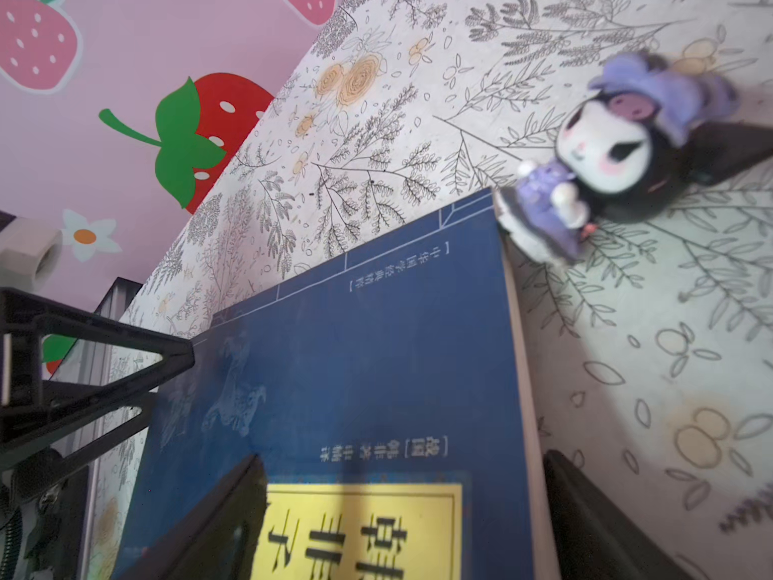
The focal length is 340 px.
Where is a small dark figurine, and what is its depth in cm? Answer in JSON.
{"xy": [641, 143], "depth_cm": 7.9}
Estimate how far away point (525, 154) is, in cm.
13.6
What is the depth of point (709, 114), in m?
0.074
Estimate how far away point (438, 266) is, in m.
0.118
